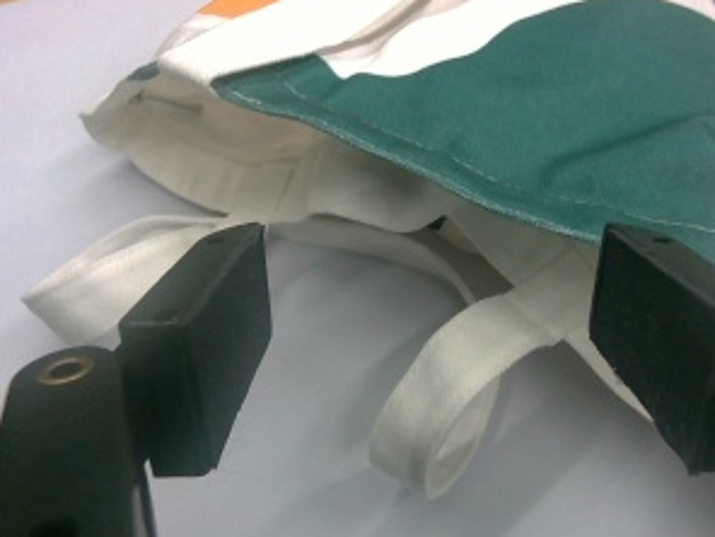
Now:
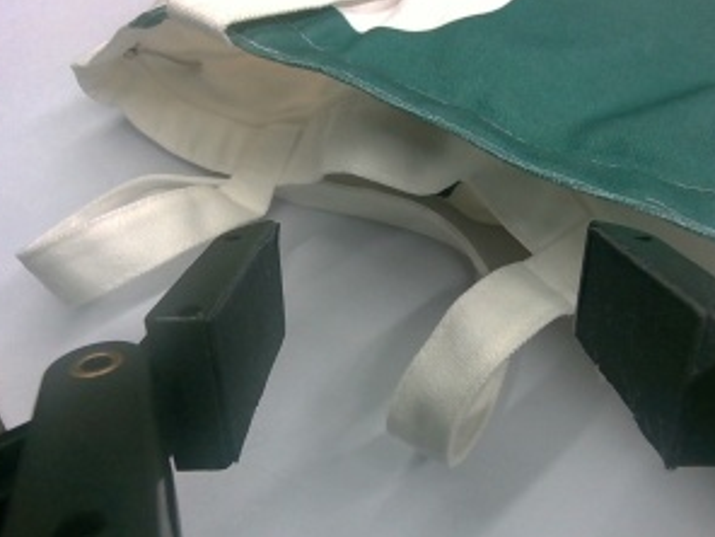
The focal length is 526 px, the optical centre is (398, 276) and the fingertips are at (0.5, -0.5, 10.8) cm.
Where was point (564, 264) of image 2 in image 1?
[545, 296]
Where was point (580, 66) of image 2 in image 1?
[552, 105]
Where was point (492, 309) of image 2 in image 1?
[468, 342]
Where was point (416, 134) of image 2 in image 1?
[394, 175]
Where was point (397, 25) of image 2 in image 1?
[377, 70]
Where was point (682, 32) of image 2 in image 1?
[652, 70]
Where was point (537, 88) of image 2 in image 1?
[509, 128]
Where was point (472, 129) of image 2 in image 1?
[440, 171]
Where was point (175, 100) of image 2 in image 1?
[177, 142]
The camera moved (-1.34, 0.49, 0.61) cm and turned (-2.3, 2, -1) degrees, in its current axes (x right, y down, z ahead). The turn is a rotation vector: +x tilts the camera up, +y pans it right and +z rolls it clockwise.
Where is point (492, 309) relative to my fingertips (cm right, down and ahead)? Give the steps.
Same point in image 1: (468, 342)
Lens distortion: small
Corrected for the turn = (468, 342) rotated by (2.3, -2, 1) degrees = (448, 321)
Shift in x = 448 - 492 = -44 px
Pixels from centre = 448 - 398 = 50 px
Depth = (focal length * move right - pixels from centre * move ahead) / shift = (526 * (-1.34) - 50 * 0.61) / (-44) = (-704.84 - 30.5) / (-44) = -735.34 / (-44) = 16.7 cm
Right of the camera = (x - centre x) * depth / focal length = (492 - 398) * 16.7 / 526 = 3.0 cm
Down from the camera = (y - centre y) * depth / focal length = (309 - 276) * 16.7 / 526 = 1.0 cm
From the fingertips = (right, down, depth) - fingertips = (3.0, 1.0, 16.7) - (0.5, -0.5, 10.8) = (2.5, 1.5, 5.9) cm
Between the fingers? no
